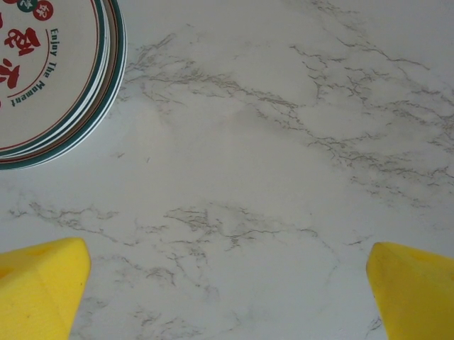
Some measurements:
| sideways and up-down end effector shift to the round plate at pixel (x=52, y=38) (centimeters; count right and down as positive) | (-14.1, -5.5) |
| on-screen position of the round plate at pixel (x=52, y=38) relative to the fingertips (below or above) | above |
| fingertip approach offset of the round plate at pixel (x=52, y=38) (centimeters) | 16.9 |
